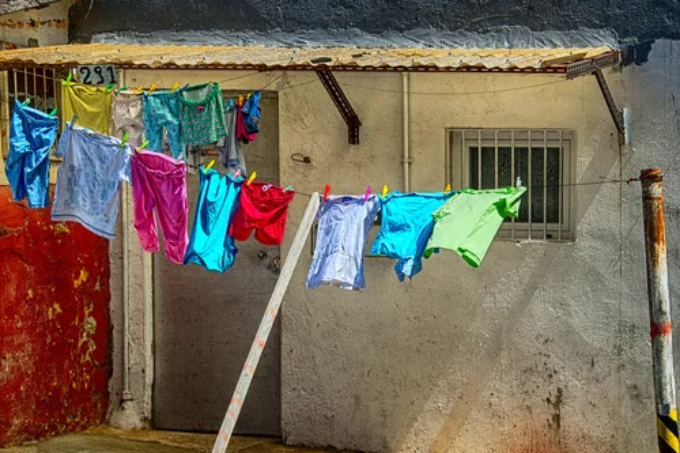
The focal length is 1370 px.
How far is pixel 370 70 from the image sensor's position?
32.5 ft

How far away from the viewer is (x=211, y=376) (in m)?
12.3

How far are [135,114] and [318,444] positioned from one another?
3238 millimetres

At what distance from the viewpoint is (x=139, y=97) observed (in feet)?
34.0

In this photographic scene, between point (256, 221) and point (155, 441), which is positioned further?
point (155, 441)

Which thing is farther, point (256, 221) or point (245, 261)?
point (245, 261)

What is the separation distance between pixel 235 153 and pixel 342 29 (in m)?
1.55

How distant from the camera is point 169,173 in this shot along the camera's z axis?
395 inches

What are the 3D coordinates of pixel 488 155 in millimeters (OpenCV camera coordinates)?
(1200, -570, 11048)

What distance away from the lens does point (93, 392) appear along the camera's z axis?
478 inches

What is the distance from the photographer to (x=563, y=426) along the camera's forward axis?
427 inches

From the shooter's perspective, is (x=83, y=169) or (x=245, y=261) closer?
(x=83, y=169)

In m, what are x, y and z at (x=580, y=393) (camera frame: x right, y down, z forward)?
(1.88, 1.31, 10.75)

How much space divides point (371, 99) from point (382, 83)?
17cm

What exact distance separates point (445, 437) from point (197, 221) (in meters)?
2.86

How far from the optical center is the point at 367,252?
1136 cm

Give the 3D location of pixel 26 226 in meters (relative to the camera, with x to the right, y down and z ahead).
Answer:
(-2.57, 0.00, 11.24)

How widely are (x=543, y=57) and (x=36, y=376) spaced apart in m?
4.97

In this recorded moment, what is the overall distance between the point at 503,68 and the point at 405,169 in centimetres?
182

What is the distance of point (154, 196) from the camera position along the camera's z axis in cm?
1013

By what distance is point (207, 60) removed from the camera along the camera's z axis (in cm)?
1013
